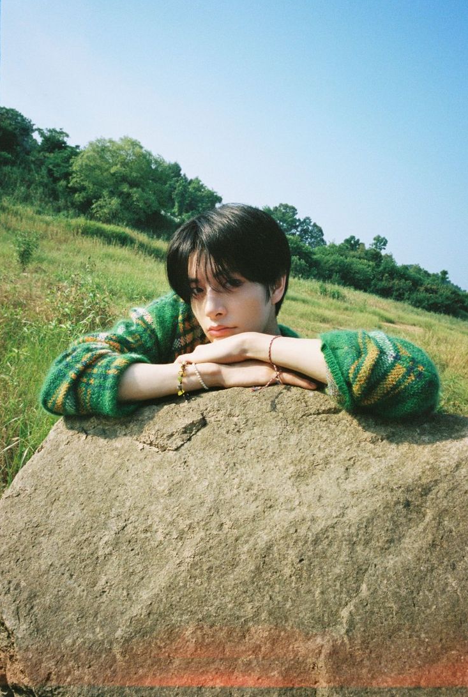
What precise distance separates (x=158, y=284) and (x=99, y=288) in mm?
3243

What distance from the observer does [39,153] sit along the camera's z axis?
2894 cm

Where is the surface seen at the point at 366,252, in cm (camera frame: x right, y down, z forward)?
(1220, -888, 4346)

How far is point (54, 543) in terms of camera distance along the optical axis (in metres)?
1.59

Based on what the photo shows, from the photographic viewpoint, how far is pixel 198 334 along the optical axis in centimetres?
219

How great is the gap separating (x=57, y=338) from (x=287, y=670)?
3.34 metres

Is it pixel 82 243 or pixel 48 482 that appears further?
pixel 82 243

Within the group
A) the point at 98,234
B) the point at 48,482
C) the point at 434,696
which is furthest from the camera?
the point at 98,234

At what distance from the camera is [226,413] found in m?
1.69

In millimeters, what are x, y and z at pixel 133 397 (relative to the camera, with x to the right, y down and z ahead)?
(-373, 182, 1741)

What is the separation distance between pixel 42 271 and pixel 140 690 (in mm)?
7811

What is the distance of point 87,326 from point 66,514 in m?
3.53

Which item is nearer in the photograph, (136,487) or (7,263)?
(136,487)

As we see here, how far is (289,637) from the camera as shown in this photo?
1.32m

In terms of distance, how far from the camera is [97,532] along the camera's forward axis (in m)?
1.57

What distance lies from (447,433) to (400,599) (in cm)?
52

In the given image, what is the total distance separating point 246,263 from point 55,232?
13.4 m

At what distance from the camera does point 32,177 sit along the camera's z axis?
84.2ft

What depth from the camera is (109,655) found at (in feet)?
4.58

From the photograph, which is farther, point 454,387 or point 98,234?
point 98,234

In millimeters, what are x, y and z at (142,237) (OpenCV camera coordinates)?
(-3483, -4200, 17845)

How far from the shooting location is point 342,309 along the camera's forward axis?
14.5 m

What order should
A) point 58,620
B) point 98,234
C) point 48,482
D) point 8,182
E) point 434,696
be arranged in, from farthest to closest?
point 8,182
point 98,234
point 48,482
point 58,620
point 434,696
